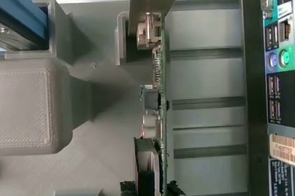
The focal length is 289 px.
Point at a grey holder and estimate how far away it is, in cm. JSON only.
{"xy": [14, 108], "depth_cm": 8.7}
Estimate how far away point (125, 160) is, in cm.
23.1
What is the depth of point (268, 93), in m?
0.21
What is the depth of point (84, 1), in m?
0.23
